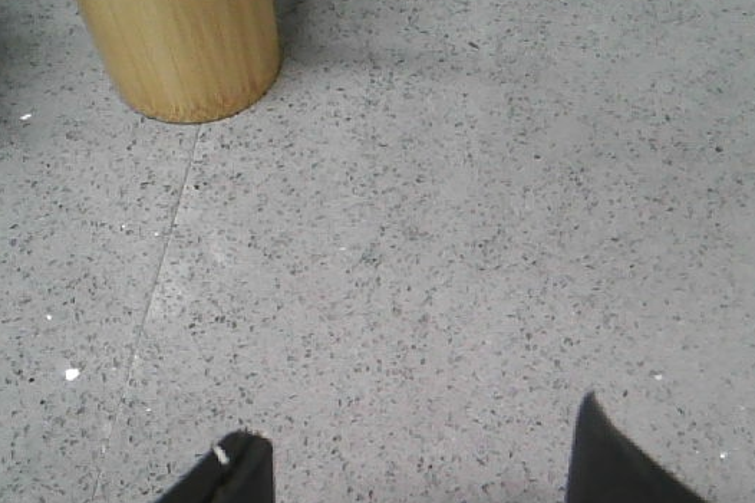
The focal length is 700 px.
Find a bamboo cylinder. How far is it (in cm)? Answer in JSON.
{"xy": [181, 26], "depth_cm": 27.9}
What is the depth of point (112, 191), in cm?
30.7
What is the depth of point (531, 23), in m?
0.363
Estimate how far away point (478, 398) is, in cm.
26.4
